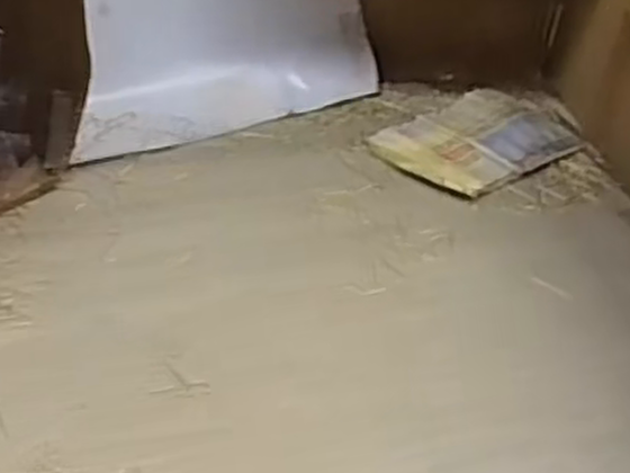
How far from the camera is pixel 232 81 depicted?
0.944m

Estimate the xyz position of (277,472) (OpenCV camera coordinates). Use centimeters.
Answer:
(-2.4, 14.9, 56.5)

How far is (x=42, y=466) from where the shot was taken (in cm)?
55.7

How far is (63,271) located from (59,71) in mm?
178

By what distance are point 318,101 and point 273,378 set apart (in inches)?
16.44

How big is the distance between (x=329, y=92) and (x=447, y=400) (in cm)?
44.4

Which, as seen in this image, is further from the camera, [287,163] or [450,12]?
[450,12]

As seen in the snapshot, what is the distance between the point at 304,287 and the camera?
28.06 inches

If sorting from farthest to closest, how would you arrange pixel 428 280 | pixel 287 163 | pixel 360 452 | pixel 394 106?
pixel 394 106 → pixel 287 163 → pixel 428 280 → pixel 360 452

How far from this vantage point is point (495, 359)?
0.668 metres

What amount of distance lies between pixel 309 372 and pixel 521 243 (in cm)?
24.9

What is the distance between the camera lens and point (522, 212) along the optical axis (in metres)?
0.820

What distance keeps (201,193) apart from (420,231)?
0.651ft

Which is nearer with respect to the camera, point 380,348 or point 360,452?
point 360,452

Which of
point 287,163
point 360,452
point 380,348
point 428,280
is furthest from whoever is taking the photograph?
point 287,163

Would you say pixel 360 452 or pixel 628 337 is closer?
pixel 360 452

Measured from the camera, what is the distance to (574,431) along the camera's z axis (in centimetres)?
61.5

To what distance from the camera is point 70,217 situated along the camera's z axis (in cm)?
77.2

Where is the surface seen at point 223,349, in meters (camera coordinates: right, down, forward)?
(-0.066, 0.082, 0.648)

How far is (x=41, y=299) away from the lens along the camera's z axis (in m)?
0.681

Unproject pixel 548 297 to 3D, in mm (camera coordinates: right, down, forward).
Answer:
(189, 50, 719)

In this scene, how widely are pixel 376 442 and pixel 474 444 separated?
6.8 centimetres

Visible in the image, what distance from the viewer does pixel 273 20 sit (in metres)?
0.950
